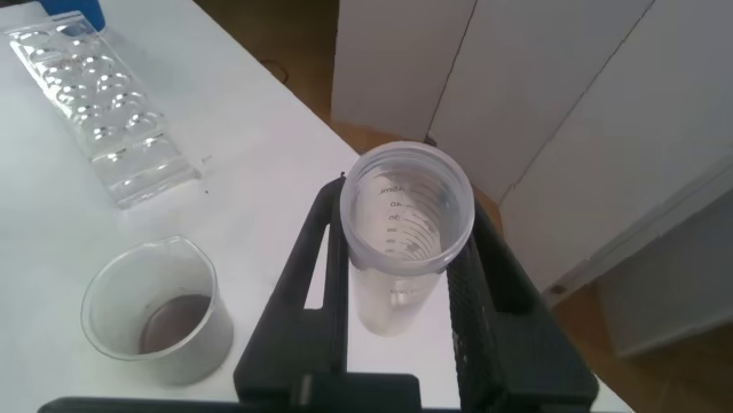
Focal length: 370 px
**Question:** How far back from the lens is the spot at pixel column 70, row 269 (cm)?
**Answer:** around 33.7 cm

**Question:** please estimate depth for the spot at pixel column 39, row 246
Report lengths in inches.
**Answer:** around 13.6 in

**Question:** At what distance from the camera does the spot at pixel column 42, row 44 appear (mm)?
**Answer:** around 408 mm

